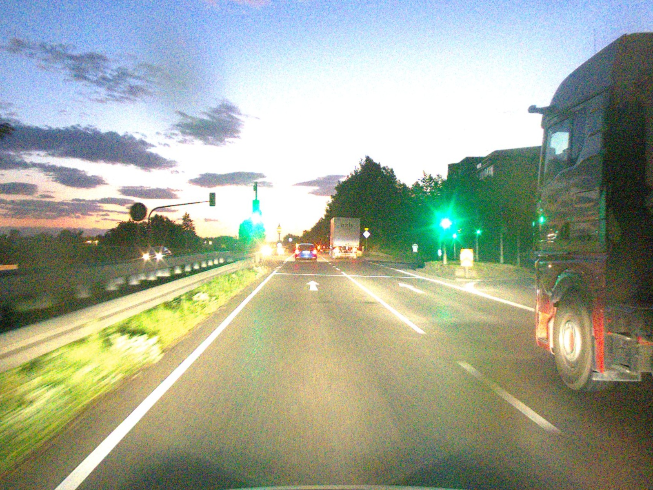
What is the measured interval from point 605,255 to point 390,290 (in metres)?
15.3

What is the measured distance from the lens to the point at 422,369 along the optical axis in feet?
27.0

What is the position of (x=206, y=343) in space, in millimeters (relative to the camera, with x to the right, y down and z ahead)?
(-1798, 1407, 9863)

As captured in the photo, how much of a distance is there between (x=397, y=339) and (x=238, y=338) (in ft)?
8.37

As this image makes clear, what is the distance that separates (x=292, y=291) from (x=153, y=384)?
1303 centimetres

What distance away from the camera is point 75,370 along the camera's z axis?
6302 millimetres

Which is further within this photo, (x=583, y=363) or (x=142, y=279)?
(x=142, y=279)

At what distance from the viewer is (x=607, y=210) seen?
667 cm

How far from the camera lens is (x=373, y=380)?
24.6 ft

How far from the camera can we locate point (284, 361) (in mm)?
8539

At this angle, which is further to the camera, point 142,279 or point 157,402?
point 142,279

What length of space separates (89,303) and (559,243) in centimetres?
601

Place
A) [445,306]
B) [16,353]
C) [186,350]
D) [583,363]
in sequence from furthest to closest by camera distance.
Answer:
[445,306] → [186,350] → [583,363] → [16,353]

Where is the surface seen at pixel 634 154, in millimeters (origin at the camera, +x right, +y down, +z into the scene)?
(2852, -804, 6145)

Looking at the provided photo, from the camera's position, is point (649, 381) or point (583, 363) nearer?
point (649, 381)

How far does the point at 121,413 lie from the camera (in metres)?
5.82

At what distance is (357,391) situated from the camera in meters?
6.95

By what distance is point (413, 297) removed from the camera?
19243mm

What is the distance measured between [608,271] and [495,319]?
7433 millimetres

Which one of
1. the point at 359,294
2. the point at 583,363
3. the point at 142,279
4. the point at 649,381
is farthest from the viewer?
the point at 359,294

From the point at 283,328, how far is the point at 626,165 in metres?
6.95

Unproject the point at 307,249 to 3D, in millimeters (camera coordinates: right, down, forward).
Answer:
(-1440, 336, 48761)

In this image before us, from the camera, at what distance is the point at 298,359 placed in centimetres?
867
